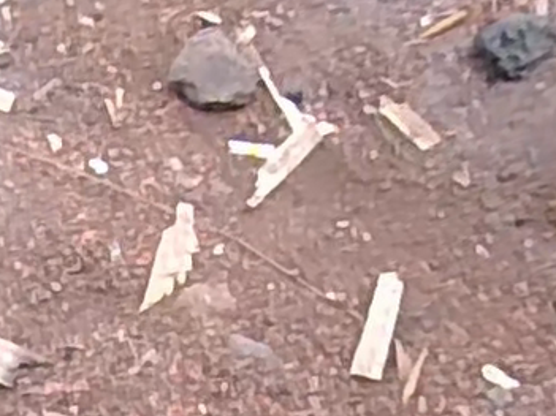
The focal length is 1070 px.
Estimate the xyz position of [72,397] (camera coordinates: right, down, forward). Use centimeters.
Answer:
(-13.3, 12.4, 68.4)

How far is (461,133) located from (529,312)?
0.438ft

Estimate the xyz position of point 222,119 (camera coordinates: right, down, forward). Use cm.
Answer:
(-4.2, -6.4, 79.4)

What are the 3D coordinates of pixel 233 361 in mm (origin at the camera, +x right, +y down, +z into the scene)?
(-30, 102, 719)

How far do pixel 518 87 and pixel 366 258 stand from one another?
17.0cm

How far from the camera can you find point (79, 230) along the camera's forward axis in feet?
2.407

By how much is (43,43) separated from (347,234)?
0.267 meters

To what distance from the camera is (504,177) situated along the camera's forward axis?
81.1cm

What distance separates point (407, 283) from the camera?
2.532 ft

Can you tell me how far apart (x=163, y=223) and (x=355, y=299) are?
0.140 meters

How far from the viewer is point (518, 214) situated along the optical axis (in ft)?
2.656

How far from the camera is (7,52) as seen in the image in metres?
0.794

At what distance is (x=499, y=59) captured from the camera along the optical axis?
82.2 cm

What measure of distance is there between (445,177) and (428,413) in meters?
0.172

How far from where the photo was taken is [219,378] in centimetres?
71.2

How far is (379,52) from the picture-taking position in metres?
0.833

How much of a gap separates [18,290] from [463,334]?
0.301 meters

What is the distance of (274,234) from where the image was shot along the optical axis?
2.513 feet
